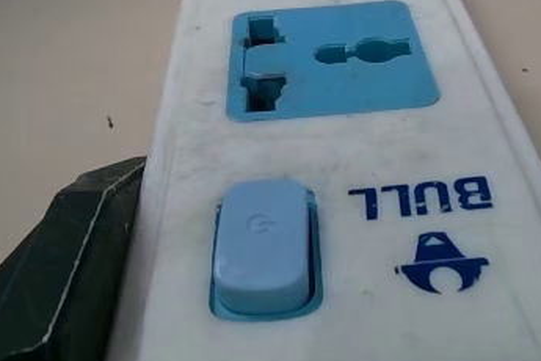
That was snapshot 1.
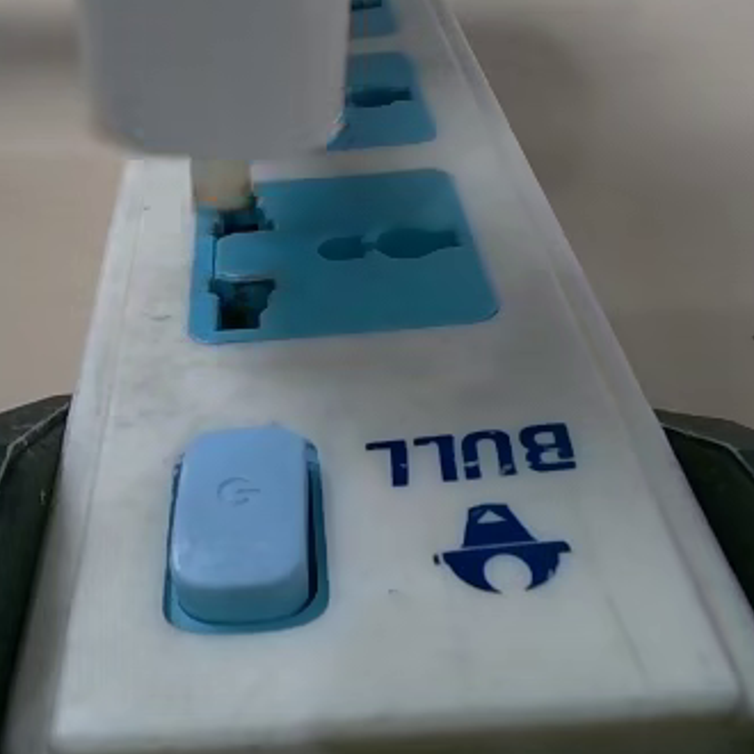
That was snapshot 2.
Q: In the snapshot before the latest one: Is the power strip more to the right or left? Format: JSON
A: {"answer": "right"}
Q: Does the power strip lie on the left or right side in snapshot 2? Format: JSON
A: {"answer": "right"}
